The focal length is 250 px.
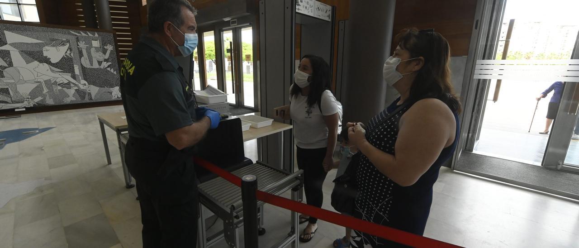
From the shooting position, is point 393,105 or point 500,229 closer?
point 393,105

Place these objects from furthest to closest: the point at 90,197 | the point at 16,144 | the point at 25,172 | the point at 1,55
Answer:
1. the point at 1,55
2. the point at 16,144
3. the point at 25,172
4. the point at 90,197

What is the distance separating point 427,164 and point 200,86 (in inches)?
341

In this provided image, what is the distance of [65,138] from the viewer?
4.66 metres

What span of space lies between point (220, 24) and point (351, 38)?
4660 millimetres

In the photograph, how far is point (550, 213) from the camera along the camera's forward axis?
2.52 metres

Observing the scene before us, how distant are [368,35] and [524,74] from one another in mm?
1794

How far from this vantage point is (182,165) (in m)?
1.29

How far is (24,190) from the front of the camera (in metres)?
2.81

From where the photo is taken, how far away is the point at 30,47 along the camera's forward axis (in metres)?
6.20

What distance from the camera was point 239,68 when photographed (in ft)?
23.1

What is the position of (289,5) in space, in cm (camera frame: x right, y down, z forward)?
(0, -113, 243)

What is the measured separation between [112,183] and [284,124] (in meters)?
2.19

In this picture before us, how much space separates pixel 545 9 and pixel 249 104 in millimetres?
6319

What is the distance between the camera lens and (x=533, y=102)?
10.4 ft

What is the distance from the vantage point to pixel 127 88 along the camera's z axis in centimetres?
115

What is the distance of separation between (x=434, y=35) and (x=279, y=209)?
198cm

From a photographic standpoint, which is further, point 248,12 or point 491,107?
point 248,12

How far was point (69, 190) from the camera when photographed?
2.84 metres

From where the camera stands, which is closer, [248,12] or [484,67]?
[484,67]

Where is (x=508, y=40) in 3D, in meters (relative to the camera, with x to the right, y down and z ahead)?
(2.62, -0.99, 3.05)

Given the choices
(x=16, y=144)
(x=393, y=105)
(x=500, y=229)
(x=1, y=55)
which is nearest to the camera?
(x=393, y=105)

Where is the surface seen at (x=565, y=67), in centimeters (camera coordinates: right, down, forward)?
(291, -59, 269)
